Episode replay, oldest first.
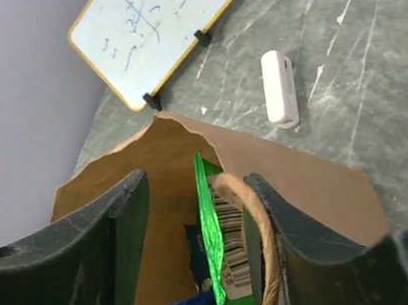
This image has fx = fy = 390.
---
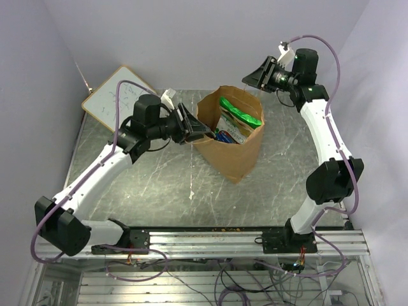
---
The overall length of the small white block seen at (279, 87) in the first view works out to 0.105 meters.
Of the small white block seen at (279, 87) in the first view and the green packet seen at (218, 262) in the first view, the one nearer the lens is the green packet.
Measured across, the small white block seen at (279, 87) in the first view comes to 0.041 meters.
